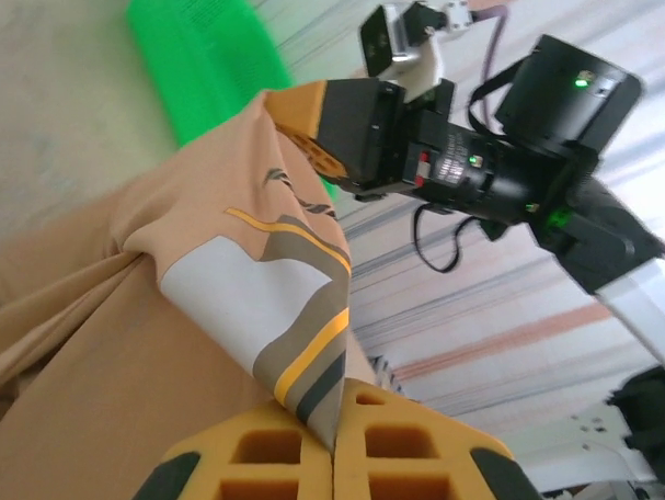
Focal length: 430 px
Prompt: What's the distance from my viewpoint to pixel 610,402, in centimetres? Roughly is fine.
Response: 44 cm

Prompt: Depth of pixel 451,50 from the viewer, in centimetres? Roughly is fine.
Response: 66 cm

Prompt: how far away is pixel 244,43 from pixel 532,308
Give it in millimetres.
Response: 671 mm

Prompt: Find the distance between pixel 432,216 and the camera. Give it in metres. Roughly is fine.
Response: 0.74 m

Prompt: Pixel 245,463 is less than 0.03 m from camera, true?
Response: No

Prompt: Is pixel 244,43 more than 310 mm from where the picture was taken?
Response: Yes

